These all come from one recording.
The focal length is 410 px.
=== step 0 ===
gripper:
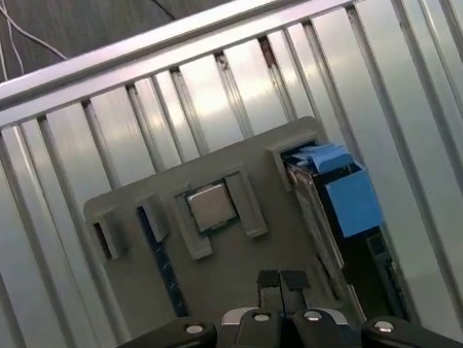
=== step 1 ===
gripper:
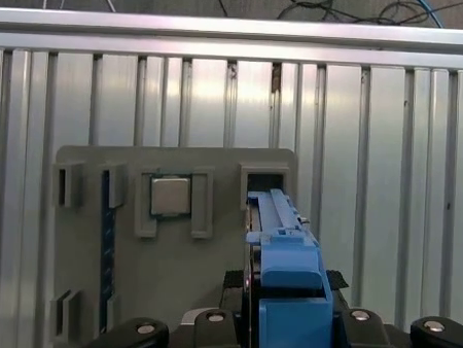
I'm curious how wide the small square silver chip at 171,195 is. 3.1 cm
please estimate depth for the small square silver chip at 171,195 34.3 cm
